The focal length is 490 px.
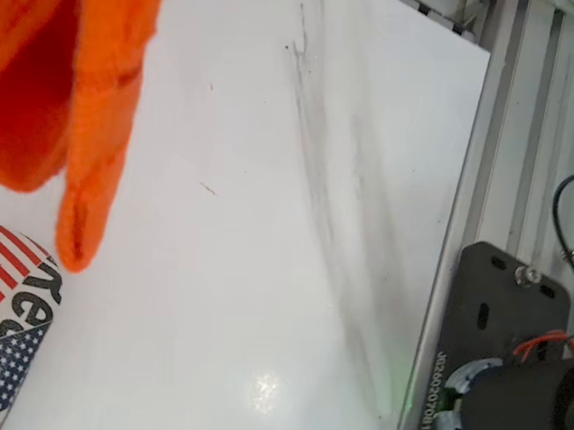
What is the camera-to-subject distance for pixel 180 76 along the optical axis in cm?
30.2

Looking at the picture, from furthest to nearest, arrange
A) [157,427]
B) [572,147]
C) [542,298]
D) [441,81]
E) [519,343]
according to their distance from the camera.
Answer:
1. [572,147]
2. [441,81]
3. [542,298]
4. [519,343]
5. [157,427]

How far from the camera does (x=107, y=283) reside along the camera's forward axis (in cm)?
23.8

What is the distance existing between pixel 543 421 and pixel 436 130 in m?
0.187

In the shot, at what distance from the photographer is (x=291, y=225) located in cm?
30.4

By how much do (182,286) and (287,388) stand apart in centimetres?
7.6

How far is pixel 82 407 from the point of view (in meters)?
0.212

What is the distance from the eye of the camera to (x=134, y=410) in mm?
224

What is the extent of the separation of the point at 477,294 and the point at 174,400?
0.193 m

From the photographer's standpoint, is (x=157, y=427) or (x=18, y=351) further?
(x=157, y=427)

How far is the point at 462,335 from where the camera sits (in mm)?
322

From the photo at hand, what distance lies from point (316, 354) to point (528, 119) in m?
0.238

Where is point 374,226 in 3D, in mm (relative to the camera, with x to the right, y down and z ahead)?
(47, 9, 331)

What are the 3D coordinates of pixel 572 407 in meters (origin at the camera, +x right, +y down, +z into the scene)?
(0.106, 0.073, 0.232)

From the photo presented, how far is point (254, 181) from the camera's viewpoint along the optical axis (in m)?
0.302

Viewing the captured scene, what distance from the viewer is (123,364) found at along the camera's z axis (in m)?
0.229

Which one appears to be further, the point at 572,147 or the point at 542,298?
the point at 572,147

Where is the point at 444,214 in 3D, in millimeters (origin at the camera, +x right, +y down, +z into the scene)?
(91, 3, 360)

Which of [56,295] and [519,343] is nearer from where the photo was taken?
[56,295]

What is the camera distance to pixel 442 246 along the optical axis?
1.151 feet

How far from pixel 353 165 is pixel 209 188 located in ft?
0.320

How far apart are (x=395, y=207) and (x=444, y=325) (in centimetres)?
7.2

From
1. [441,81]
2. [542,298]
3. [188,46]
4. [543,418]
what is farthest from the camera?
[441,81]
